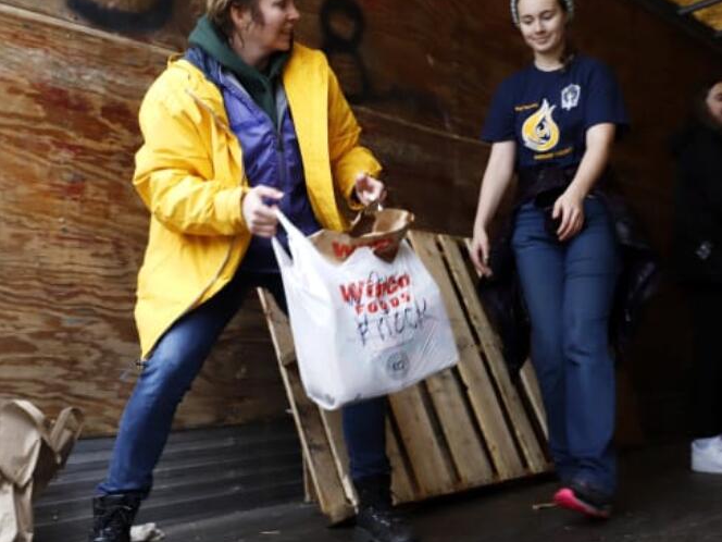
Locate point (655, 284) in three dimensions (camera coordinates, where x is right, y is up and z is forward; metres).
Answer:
(1.06, -0.05, 2.90)

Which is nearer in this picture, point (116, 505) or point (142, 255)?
point (116, 505)

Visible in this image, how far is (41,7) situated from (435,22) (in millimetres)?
2109

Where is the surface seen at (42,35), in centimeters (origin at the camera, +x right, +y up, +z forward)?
(-107, 79, 276)

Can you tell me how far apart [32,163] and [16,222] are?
0.20m

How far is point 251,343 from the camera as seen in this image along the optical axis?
130 inches

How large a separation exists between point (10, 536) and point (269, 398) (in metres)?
1.27

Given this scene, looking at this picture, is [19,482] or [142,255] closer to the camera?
[19,482]

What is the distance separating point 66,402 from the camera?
107 inches

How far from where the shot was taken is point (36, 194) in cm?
271

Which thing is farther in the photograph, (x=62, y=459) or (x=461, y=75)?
(x=461, y=75)

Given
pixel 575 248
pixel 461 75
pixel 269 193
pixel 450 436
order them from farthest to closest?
pixel 461 75 > pixel 450 436 > pixel 575 248 > pixel 269 193

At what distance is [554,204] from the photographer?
285 cm

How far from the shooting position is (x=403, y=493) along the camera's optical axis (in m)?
3.06

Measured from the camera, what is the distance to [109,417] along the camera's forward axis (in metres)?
2.82

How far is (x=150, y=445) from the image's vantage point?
2210 millimetres

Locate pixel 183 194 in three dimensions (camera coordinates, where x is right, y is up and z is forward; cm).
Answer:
(-46, 20, 212)

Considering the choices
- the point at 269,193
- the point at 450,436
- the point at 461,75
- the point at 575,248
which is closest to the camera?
the point at 269,193

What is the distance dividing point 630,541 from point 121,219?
6.55 ft

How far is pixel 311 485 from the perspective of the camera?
10.5ft

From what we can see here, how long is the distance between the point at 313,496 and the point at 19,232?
1.47m

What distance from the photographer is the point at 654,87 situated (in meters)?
5.67

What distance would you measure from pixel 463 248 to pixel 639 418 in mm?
1811
